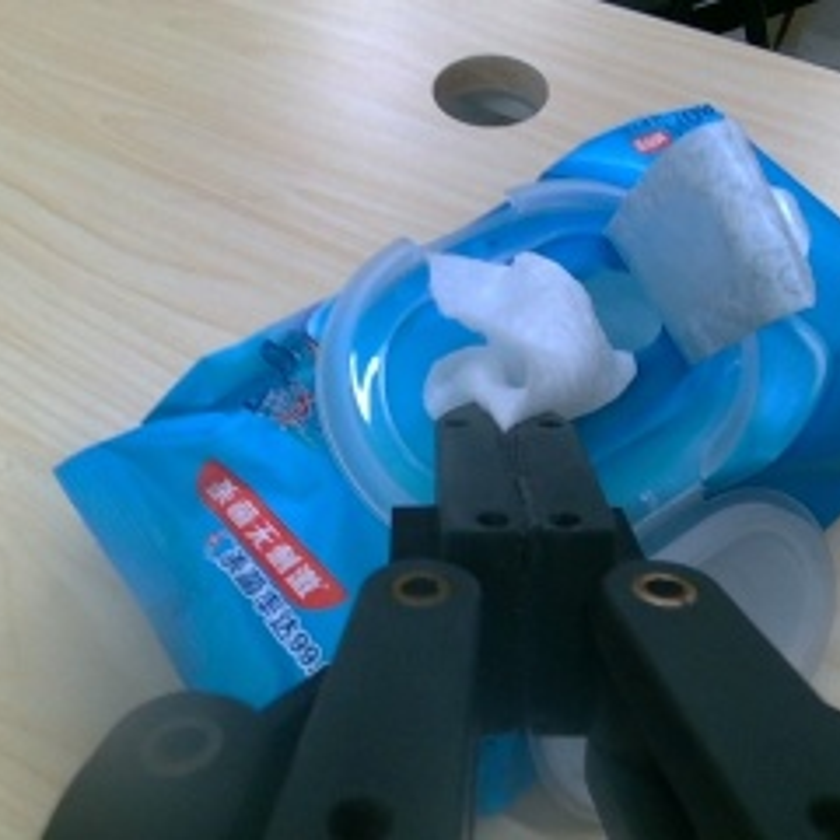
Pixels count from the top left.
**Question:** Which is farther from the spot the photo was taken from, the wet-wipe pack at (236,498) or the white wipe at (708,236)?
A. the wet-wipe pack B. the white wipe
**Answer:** A

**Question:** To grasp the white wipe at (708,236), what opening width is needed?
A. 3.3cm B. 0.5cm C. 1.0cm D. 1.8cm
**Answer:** A

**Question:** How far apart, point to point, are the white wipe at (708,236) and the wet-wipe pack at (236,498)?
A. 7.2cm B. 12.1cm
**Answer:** B

